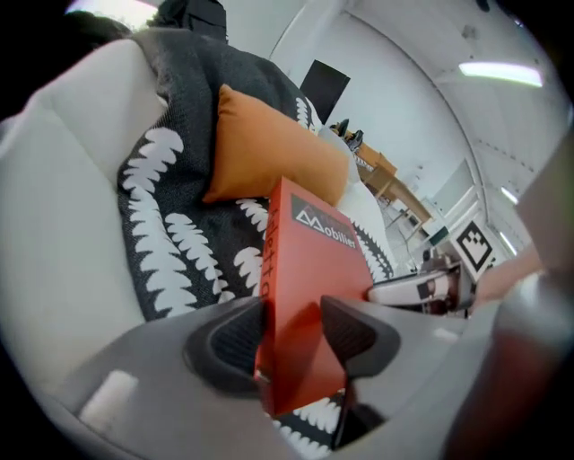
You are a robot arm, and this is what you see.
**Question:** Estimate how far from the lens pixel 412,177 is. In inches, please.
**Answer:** 87.6 inches

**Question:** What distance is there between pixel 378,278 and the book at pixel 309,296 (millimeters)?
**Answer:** 283 millimeters

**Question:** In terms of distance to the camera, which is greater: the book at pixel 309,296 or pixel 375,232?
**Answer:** pixel 375,232

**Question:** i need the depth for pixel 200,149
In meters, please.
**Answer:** 0.138 meters

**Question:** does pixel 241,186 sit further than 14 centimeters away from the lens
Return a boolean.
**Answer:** true

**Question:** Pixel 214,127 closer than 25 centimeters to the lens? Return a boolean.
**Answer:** true

